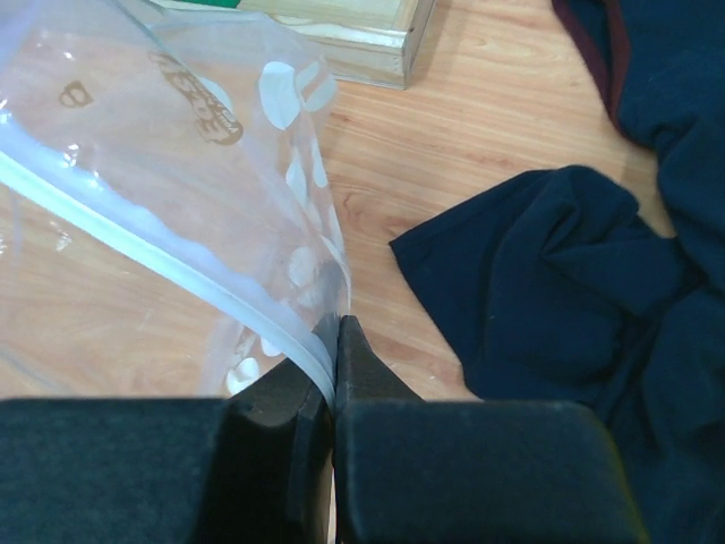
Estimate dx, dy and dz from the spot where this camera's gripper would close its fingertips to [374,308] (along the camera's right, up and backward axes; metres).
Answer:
(0.018, -0.011, -0.197)

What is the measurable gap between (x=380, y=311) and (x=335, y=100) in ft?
0.65

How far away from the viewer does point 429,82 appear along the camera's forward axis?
1.303ft

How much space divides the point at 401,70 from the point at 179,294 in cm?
26.8

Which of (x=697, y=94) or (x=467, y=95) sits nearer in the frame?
(x=697, y=94)

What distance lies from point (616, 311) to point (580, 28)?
0.842ft

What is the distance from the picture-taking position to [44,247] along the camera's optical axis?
16.02 inches

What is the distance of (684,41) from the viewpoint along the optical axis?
31.8cm

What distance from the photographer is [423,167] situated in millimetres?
374

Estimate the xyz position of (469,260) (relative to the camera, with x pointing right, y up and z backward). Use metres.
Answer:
(0.085, 0.007, -0.339)

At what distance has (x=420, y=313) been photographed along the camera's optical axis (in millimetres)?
339

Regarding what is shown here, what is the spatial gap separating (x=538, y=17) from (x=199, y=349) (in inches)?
16.51

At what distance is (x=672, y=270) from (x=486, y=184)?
145 mm

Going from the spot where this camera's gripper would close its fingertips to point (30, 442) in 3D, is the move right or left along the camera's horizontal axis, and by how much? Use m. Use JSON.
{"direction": "left", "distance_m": 0.017}

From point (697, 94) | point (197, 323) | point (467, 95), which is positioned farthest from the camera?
point (467, 95)

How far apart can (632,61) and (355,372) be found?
377 mm

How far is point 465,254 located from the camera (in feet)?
1.12

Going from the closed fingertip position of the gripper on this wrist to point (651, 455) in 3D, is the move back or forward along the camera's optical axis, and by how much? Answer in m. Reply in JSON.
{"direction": "forward", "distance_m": 0.086}

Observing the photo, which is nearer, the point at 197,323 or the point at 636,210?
the point at 636,210

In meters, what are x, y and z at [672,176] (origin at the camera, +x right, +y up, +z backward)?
(0.205, 0.061, -0.285)

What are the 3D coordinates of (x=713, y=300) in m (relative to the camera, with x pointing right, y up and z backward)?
(0.207, -0.018, -0.255)

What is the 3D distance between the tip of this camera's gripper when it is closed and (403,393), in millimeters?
67

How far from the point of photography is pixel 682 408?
9.68 inches

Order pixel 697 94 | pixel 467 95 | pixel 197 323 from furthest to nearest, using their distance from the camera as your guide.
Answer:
pixel 467 95 > pixel 197 323 > pixel 697 94

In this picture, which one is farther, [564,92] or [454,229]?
[564,92]

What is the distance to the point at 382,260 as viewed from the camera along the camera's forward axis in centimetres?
35.6

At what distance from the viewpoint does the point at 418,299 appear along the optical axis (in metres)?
0.34
